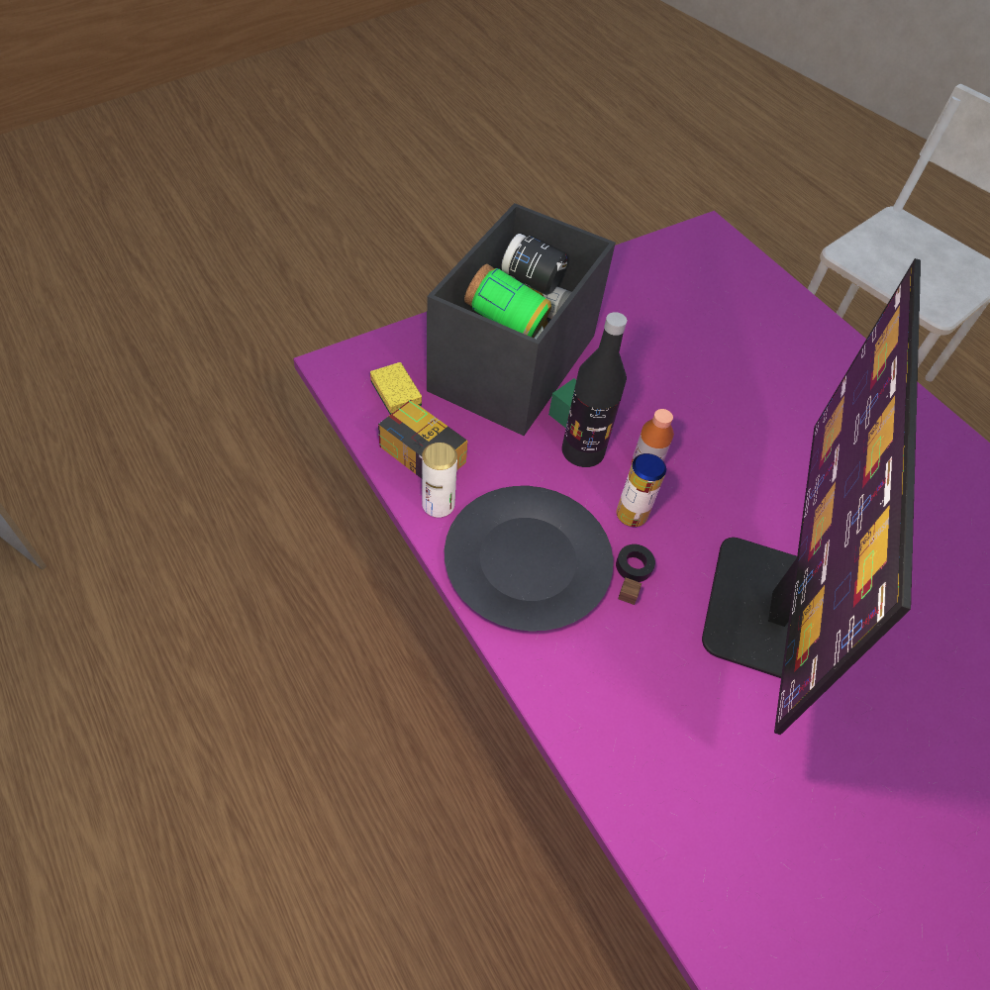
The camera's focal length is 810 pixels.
- camera range to the jar at (x=507, y=301): 1.30 metres.
- the can at (x=439, y=479) depth: 1.22 metres.
- distance the jar at (x=507, y=301) to the point at (x=628, y=489): 0.36 metres.
- which farther the bottle at (x=596, y=398) vs the point at (x=410, y=309): The point at (x=410, y=309).
- the point at (x=628, y=489) vs the point at (x=910, y=554) nearer camera: The point at (x=910, y=554).
- depth at the point at (x=943, y=818): 1.08 metres.
